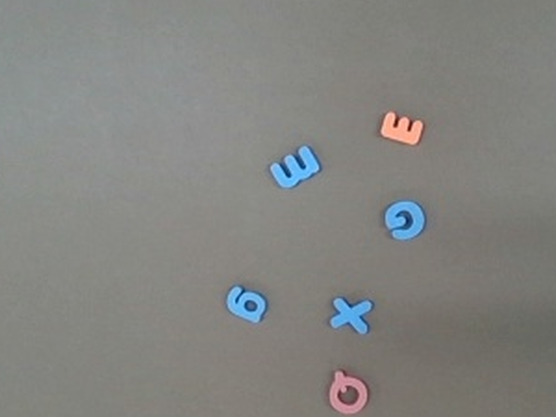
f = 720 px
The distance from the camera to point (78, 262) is 629 millimeters.
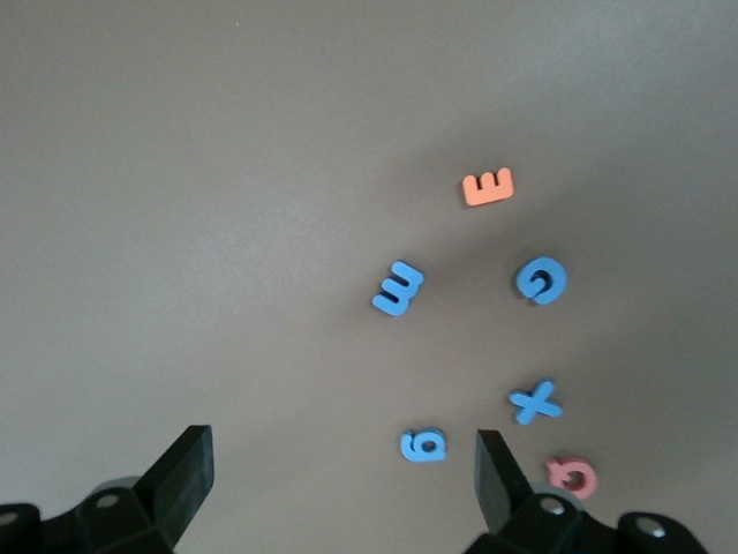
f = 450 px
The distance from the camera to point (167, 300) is 336 millimeters.
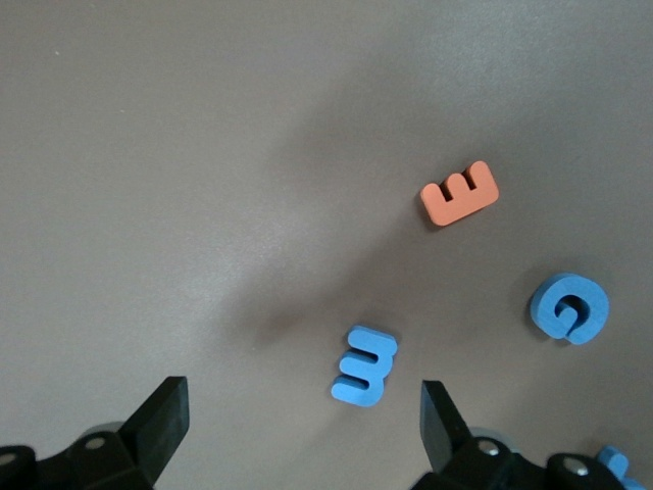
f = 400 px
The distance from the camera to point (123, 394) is 205 millimeters.
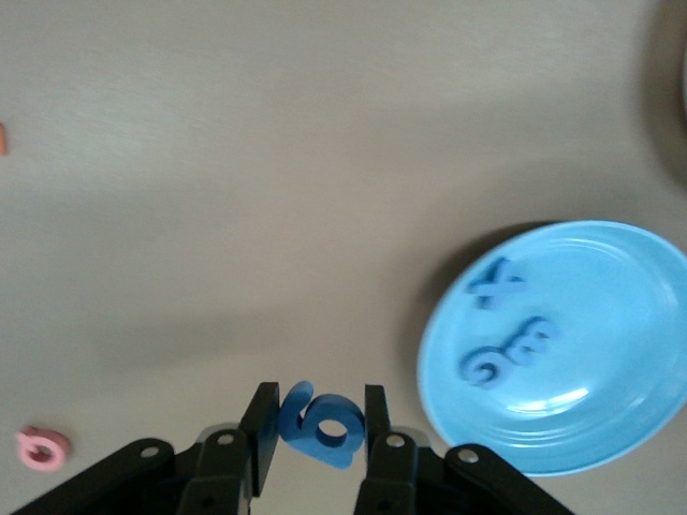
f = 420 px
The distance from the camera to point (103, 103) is 243 millimeters.
